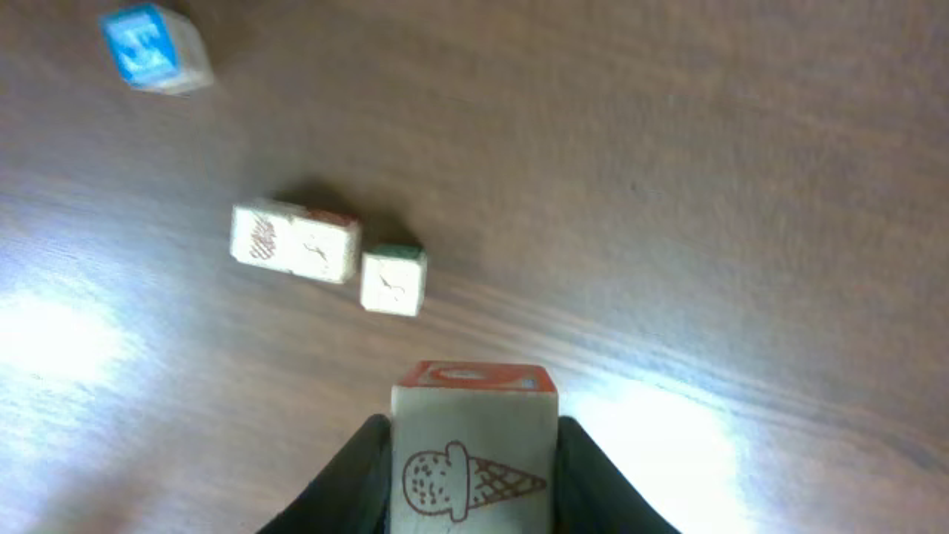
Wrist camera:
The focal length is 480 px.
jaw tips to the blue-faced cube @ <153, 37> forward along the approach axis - 18.7 centimeters
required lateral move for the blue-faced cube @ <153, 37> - Left
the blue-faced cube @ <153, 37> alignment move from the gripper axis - Left 15.7 centimeters, then up 7.6 centimeters
